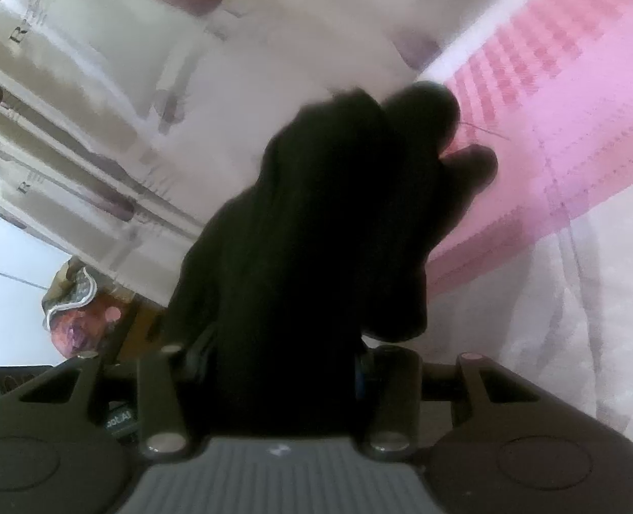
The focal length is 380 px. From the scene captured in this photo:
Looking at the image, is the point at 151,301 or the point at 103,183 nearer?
the point at 103,183

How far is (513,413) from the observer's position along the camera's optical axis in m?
0.063

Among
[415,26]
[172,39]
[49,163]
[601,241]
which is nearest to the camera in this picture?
[601,241]

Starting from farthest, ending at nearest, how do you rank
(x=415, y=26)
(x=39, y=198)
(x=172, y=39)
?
(x=39, y=198) > (x=172, y=39) > (x=415, y=26)

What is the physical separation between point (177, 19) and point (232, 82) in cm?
14.4

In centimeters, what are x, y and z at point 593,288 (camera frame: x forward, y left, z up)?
(14.5, -13.0, -1.5)

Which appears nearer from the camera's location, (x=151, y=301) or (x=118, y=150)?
(x=118, y=150)

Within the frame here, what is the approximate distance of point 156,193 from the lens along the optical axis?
76.3cm

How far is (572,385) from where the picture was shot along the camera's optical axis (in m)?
0.132

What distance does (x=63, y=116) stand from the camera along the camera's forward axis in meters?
0.618

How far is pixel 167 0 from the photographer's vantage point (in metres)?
0.399

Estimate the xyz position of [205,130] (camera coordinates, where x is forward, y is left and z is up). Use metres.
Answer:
(0.667, 0.204, 0.236)

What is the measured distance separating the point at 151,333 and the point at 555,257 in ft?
3.729

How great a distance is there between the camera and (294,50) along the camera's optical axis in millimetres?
508

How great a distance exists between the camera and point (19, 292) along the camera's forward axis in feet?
4.271

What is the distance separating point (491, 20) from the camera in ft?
1.253

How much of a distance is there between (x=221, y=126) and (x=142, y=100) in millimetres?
167

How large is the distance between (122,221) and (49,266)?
2.625 ft

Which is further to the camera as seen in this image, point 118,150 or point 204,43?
point 118,150

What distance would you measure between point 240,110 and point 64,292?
97.5 centimetres

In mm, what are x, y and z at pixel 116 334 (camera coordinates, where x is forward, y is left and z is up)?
(1067, 621, -247)

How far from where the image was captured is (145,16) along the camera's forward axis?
493 mm

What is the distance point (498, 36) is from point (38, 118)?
2.861 ft
